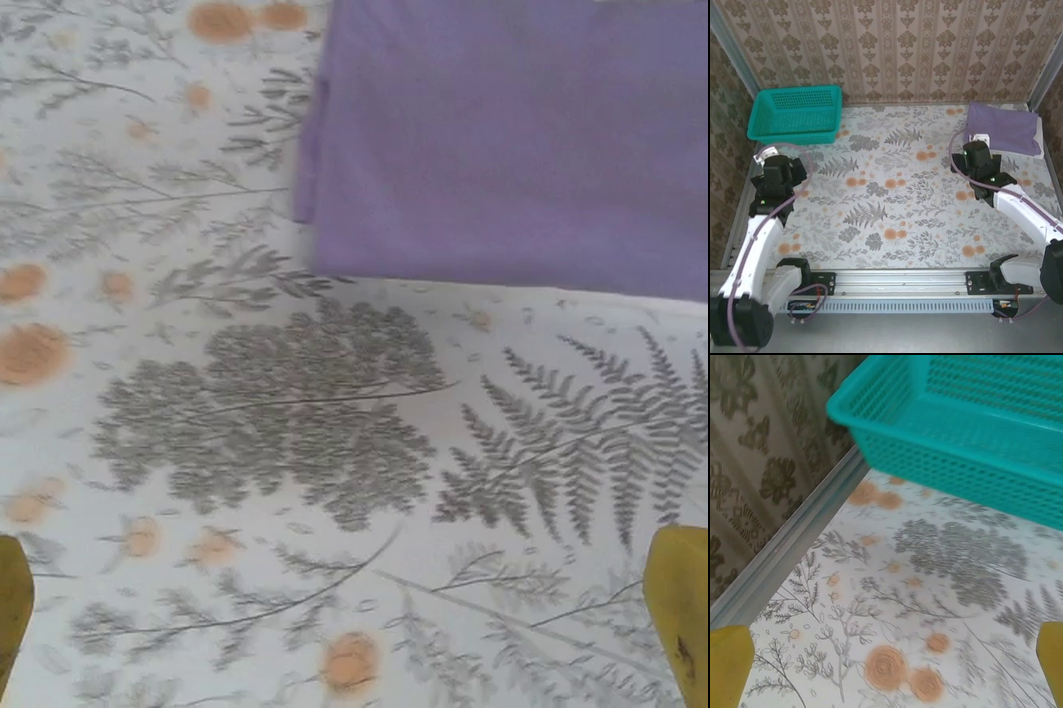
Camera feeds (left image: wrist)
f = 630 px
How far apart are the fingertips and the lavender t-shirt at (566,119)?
About 28.2 cm

